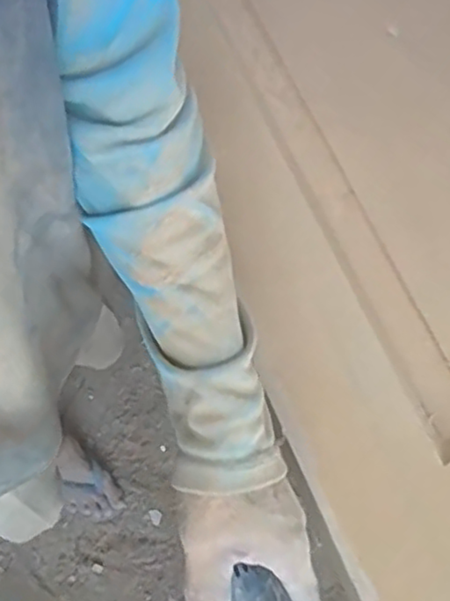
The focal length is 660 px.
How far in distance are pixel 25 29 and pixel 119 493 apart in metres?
1.115

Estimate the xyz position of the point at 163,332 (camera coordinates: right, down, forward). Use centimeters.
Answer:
(-3.8, 1.9, 40.3)

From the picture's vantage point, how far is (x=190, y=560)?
1.253 feet

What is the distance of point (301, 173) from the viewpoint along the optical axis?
21.53 inches

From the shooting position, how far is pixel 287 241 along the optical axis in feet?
1.690

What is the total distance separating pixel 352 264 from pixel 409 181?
0.088m

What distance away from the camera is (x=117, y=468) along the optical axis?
129.3 centimetres

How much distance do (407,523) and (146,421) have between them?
920 millimetres

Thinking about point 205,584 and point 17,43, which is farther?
point 205,584

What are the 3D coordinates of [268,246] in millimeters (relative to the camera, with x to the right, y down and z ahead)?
(33, -41, 515)

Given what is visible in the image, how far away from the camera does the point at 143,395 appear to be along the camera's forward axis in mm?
1345

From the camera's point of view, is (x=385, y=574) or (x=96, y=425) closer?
(x=385, y=574)

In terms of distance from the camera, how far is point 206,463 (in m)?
0.380

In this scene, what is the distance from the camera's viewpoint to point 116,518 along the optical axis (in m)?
1.263

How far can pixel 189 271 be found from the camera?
391mm

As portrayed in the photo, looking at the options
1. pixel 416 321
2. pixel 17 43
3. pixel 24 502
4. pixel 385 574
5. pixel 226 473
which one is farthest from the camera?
pixel 24 502

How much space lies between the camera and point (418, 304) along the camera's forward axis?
20.34 inches

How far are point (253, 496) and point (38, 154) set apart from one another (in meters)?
0.232

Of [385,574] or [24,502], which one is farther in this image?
[24,502]

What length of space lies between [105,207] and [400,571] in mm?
306

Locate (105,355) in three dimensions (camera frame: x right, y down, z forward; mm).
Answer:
(-164, 76, 888)

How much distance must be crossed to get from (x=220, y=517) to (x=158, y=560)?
96.7 cm

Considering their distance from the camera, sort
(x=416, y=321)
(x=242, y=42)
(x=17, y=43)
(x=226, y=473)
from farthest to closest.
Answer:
(x=242, y=42), (x=416, y=321), (x=226, y=473), (x=17, y=43)
